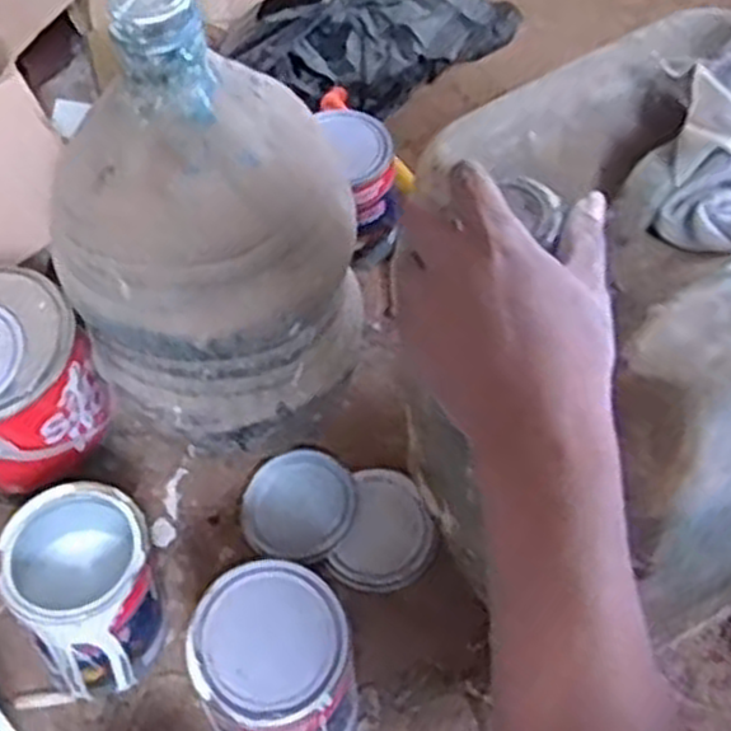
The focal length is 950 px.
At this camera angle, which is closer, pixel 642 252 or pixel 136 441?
pixel 642 252

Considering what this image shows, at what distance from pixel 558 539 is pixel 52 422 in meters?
0.54

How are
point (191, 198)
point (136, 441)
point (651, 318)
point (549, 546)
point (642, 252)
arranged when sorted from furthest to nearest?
1. point (136, 441)
2. point (191, 198)
3. point (642, 252)
4. point (651, 318)
5. point (549, 546)

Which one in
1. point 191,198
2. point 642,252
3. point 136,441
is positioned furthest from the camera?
point 136,441

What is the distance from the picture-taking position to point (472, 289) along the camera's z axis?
403mm

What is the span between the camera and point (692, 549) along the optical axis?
54.8 centimetres

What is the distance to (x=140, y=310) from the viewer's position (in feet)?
2.19

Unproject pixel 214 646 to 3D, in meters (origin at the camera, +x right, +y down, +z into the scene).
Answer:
(-0.102, 0.183, 0.661)

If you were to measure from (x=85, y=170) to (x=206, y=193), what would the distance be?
0.285ft

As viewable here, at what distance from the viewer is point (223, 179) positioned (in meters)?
0.62

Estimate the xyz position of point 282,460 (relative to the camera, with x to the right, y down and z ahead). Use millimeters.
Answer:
(-75, 82, 863)

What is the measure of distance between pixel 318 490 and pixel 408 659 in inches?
6.02

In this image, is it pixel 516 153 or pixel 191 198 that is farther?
pixel 191 198

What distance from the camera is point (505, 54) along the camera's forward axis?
3.795ft

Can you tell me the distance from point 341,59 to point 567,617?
0.81 metres

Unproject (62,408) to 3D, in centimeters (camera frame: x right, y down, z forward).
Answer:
(-25.3, 3.5, 78.9)

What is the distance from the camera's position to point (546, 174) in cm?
51.5

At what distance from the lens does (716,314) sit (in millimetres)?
437

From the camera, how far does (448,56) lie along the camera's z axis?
103.5 cm

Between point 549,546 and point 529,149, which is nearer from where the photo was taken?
point 549,546

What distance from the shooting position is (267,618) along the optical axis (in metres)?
0.67

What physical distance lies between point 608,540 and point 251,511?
52.4 centimetres

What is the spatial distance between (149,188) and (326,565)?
1.208 feet
